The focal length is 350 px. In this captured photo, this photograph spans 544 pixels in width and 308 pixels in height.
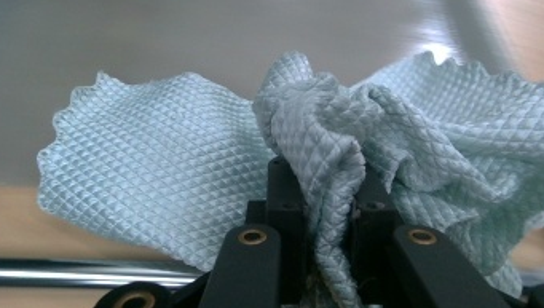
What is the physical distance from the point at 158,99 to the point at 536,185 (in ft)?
0.356

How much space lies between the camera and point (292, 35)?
0.166 metres

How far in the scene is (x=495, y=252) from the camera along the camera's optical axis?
8.5 cm

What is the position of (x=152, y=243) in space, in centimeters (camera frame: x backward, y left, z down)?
(-8.9, 3.0, 2.3)

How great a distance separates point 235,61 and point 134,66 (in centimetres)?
4.2

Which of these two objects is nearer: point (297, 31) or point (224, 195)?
point (224, 195)

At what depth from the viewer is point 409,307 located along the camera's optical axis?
0.063m

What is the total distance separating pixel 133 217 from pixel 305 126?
4.9 centimetres

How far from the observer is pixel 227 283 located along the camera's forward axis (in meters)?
0.058

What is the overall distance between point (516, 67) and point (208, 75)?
0.145 meters

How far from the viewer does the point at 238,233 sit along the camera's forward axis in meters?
0.071

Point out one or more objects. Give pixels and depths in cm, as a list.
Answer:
- chrome bottom rail (70, 273): 10.4 cm
- bunched pale blue waffle-weave cloth (190, 181): 9.4 cm

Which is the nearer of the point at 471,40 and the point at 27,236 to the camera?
the point at 27,236

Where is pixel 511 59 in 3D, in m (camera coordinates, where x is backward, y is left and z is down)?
(-0.164, -0.117, -0.046)

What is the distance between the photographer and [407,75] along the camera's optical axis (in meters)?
0.116

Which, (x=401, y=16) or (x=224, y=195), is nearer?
(x=224, y=195)

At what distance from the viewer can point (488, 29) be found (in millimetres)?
176

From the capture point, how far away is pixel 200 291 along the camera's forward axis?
6.7 cm
